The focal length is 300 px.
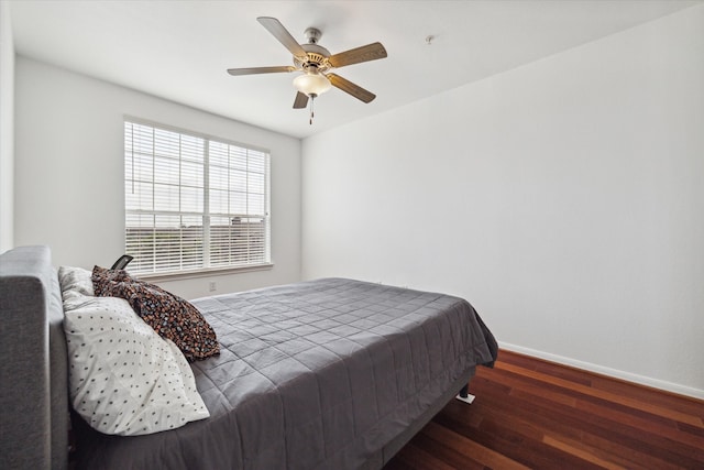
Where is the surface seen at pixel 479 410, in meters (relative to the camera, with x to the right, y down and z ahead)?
(0.82, 1.13, 1.92)

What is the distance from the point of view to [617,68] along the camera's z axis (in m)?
2.31

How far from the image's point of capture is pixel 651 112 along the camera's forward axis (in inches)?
86.3

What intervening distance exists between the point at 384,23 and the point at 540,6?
1.05 meters

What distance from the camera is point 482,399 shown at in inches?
80.6

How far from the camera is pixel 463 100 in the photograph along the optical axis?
10.2 ft

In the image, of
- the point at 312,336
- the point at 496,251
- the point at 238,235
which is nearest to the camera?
the point at 312,336

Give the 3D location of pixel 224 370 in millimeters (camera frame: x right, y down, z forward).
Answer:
(-466, 497, 1094)

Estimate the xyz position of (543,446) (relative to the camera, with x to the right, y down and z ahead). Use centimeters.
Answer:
(103, 113, 160)

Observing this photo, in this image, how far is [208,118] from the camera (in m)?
3.77

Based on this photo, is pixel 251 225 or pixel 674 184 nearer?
pixel 674 184

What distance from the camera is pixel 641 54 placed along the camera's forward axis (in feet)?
7.30

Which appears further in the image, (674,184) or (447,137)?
(447,137)

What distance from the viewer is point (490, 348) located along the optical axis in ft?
6.79

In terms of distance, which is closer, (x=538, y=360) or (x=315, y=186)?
(x=538, y=360)

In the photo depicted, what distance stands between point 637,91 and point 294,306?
2.98 metres

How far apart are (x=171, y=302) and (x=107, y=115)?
9.67 feet

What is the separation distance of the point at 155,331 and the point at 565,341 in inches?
118

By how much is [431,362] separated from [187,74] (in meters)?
3.22

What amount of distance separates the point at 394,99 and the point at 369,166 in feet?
2.93

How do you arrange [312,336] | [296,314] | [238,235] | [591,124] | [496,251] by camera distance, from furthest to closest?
[238,235] > [496,251] > [591,124] > [296,314] > [312,336]

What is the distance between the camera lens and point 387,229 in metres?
3.81

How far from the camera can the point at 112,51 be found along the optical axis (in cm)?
248
